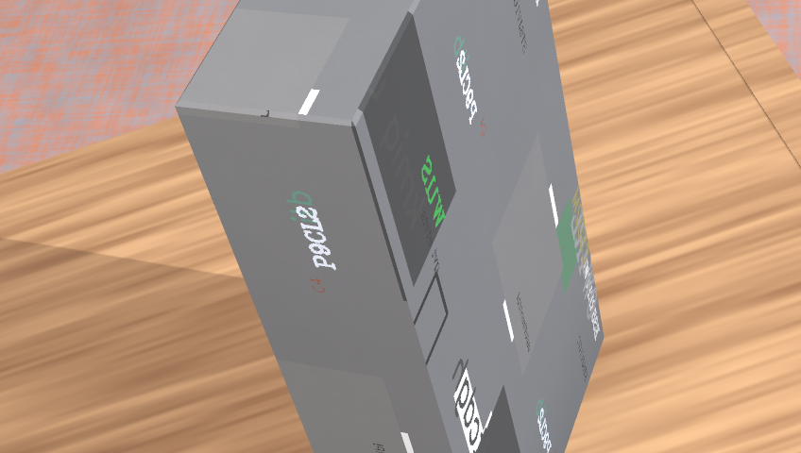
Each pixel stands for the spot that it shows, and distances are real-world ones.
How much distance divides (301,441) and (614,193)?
0.124m

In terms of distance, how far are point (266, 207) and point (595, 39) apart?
10.45 inches

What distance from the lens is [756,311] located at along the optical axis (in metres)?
0.464

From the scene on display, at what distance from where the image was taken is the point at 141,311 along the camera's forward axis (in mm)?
510

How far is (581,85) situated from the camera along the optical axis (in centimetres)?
54.1

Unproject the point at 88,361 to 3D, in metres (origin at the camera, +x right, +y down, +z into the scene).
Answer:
(-0.095, 0.041, 0.501)

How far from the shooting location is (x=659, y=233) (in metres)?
0.491

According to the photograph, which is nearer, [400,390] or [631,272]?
[400,390]

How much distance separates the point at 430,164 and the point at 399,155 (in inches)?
0.66

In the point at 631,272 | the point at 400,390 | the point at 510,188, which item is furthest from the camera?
the point at 631,272

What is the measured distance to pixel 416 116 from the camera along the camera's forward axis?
312 mm

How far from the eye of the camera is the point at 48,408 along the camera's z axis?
1.611 feet

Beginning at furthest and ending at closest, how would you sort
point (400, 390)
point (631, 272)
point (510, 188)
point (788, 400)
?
point (631, 272)
point (788, 400)
point (510, 188)
point (400, 390)

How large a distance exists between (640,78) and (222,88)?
0.264 m

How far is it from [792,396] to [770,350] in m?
0.017

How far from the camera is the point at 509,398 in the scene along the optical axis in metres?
0.391

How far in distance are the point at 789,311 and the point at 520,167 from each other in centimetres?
12.4

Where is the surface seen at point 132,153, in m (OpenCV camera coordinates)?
(-0.091, -0.025, 0.562)

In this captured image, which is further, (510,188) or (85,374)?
(85,374)

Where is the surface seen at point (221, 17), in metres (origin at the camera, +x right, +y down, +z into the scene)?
(-0.123, -0.144, 1.133)

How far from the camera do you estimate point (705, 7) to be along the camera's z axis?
55.5 centimetres

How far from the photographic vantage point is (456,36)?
0.327m
